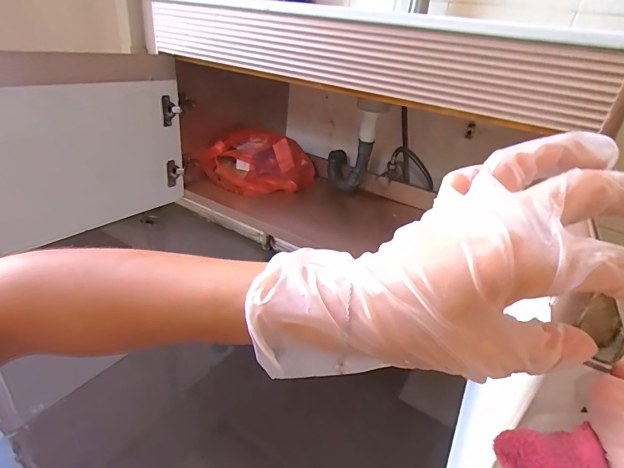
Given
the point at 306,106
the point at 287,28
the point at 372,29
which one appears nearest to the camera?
the point at 372,29

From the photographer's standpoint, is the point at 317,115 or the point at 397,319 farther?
the point at 317,115

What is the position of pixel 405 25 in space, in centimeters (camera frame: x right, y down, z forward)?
(11.8, -26.2, 46.0)

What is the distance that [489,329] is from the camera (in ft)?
0.455

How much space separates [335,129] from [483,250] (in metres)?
0.991

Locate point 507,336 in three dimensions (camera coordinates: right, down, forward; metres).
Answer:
(0.074, 0.039, 0.139)

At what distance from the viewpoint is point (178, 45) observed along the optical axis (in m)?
0.671

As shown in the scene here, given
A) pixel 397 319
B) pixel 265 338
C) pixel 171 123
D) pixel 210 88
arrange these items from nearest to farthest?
pixel 397 319
pixel 265 338
pixel 171 123
pixel 210 88

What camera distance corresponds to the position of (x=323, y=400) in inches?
39.03

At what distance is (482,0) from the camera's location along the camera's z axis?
2.511 feet

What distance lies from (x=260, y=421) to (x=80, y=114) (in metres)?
0.906

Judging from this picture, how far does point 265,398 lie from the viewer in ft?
3.450

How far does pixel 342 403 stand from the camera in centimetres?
99.3

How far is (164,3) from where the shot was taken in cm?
63.0

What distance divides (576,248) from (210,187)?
849mm

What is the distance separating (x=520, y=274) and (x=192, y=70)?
0.717 metres

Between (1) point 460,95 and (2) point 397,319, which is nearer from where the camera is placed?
(2) point 397,319

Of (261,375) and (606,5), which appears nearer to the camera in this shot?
(606,5)

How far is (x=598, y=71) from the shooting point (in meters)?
0.388

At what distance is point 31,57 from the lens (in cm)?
50.0

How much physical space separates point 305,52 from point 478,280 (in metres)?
0.513

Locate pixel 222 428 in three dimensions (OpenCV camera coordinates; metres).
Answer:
(-0.251, 0.540, 1.019)
